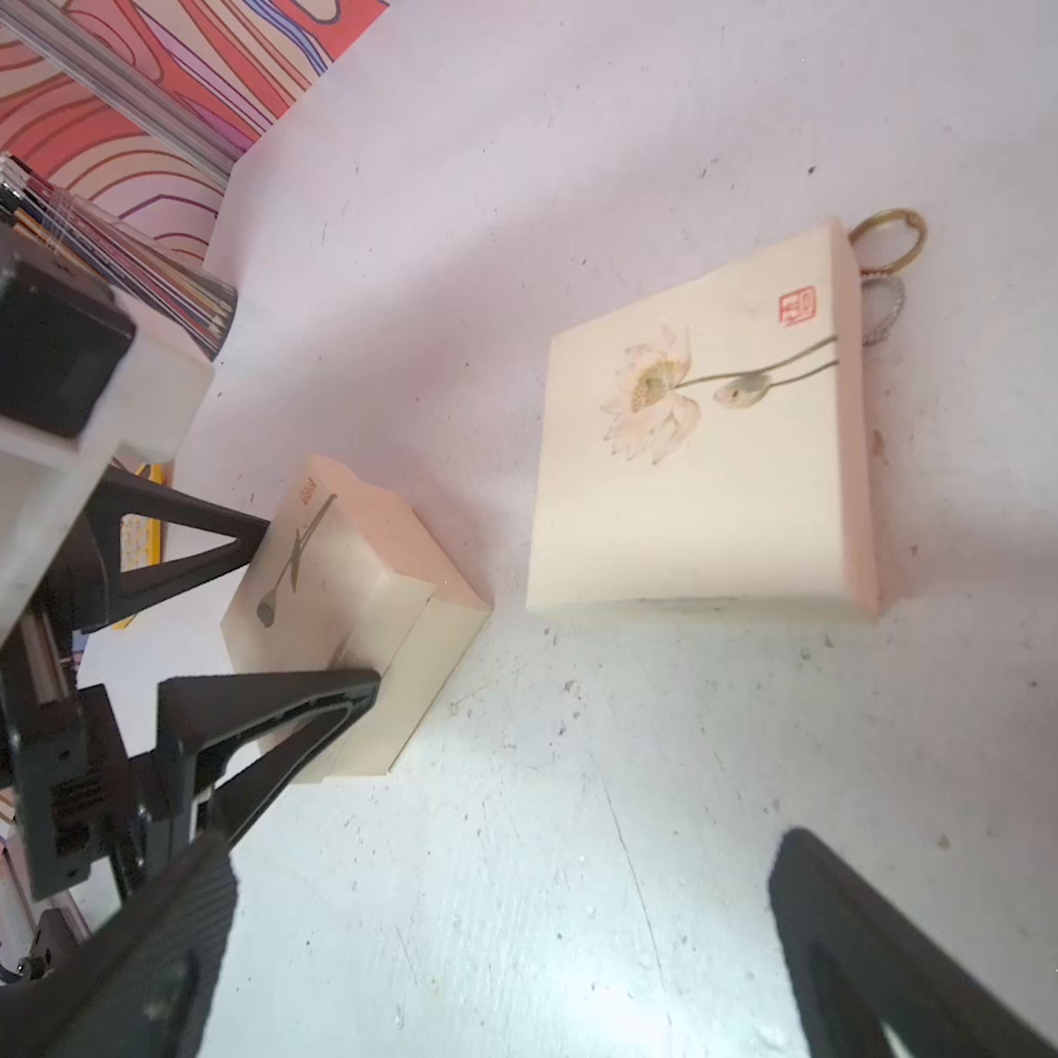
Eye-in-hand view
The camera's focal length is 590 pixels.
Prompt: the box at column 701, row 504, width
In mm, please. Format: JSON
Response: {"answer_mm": 92}

